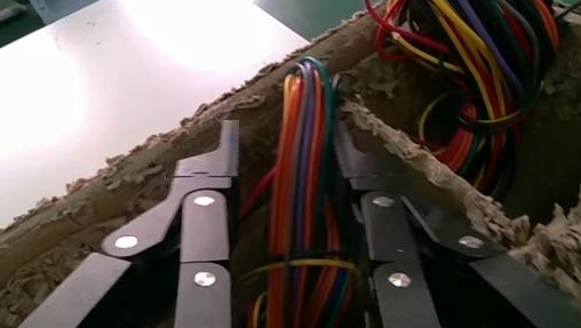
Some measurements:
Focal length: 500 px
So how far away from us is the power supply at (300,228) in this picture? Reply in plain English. The estimated depth of the power supply at (300,228) from the camera is 13.3 centimeters.
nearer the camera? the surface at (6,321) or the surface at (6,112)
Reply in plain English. The nearer to the camera, of the surface at (6,321) and the surface at (6,112), is the surface at (6,321).
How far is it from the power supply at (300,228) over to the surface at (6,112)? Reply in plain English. The segment joining the power supply at (300,228) and the surface at (6,112) has a length of 68.1 centimeters.
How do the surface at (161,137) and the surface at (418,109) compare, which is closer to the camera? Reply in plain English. Of the surface at (161,137) and the surface at (418,109), the shallower in depth is the surface at (161,137).
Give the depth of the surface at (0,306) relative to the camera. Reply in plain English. From where the picture was taken, the surface at (0,306) is about 15.8 centimeters away.
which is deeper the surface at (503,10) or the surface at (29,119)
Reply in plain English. Measured from the camera, the farther of the surface at (503,10) and the surface at (29,119) is the surface at (29,119).
